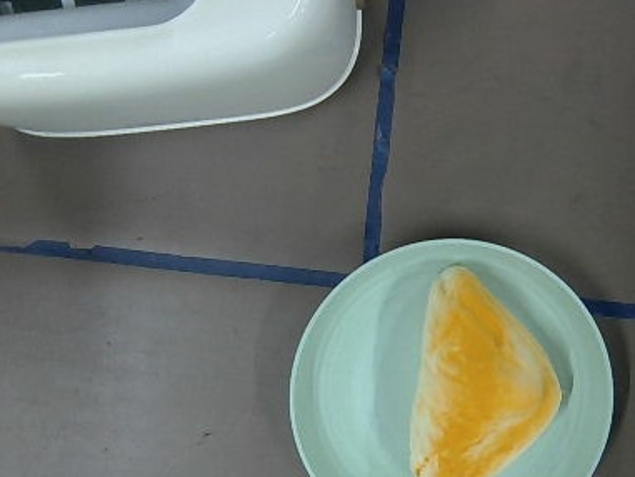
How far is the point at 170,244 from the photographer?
19.76 inches

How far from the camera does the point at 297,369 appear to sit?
1.554 feet

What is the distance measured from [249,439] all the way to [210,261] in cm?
11.9

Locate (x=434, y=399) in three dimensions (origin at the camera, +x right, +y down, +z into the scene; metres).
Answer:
(0.068, 0.095, 0.444)

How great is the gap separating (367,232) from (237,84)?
0.16 m

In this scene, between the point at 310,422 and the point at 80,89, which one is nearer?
the point at 80,89

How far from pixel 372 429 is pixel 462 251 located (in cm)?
12.9

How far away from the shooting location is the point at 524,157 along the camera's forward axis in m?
0.47

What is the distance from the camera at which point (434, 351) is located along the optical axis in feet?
1.46

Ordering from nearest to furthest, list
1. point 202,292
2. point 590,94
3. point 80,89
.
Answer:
point 80,89
point 590,94
point 202,292

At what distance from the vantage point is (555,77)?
1.538 feet

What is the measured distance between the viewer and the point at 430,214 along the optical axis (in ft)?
1.58

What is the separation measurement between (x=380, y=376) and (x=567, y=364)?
119 millimetres

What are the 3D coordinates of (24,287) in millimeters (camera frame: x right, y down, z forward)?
(-185, 32, 513)

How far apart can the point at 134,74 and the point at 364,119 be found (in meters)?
0.18

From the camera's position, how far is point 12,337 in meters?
0.52

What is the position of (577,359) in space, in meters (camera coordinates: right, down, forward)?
(0.163, 0.076, 0.467)

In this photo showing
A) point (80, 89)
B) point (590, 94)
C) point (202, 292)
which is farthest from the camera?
point (202, 292)

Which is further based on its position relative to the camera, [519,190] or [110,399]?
[110,399]

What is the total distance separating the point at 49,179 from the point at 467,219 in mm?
263

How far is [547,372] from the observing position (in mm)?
451

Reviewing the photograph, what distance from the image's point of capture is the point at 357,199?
0.49m

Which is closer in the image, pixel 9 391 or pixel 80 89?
pixel 80 89
